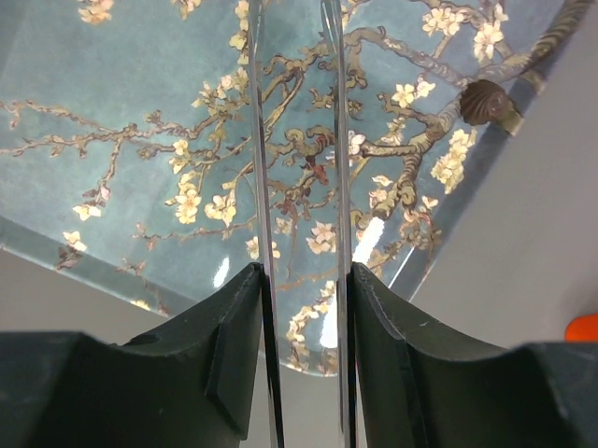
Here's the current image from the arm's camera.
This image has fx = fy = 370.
Check which of pixel column 50, row 119 and pixel column 170, row 333 is farther from the camera.
Answer:
pixel column 50, row 119
what is distance between pixel column 406, row 373 and the chocolate at column 484, row 100
A rough figure will do. Don't use digits.
Answer:
twenty-three centimetres
What distance separates the chocolate at column 484, row 100 from the camera? A rough figure will do. Don't use digits.
Answer:
twenty-four centimetres
What's the camera's distance to pixel column 403, row 175? A rough figure will do. Don't use digits.
Answer:
twenty-five centimetres
Which one is closer up, pixel column 145, row 304 or pixel column 406, row 373?
Answer:
pixel column 406, row 373
Give me the range from the camera to pixel column 437, row 241. A rough figure will do. Don't use digits.
Answer:
twenty-six centimetres
